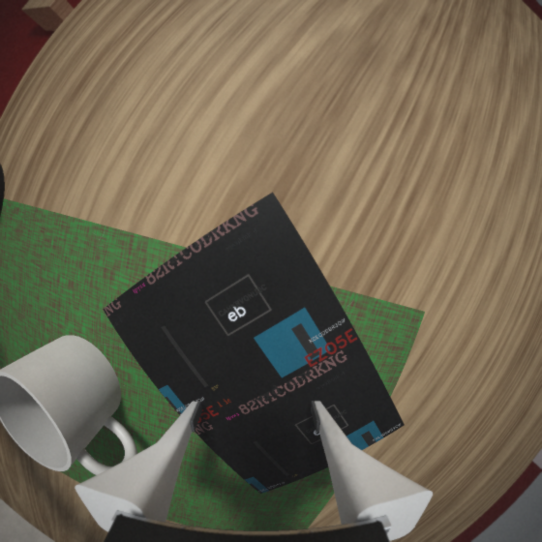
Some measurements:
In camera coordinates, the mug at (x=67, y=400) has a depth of 11.7cm.
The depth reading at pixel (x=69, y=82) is 14.6cm.
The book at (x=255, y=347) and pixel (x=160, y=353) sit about 6.0cm from each other.
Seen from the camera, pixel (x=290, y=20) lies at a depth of 14.6cm.
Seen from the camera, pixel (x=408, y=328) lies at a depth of 17.4cm.
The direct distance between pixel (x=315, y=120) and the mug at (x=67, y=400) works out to 23.8cm.
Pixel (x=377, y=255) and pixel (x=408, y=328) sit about 5.9cm from each other.
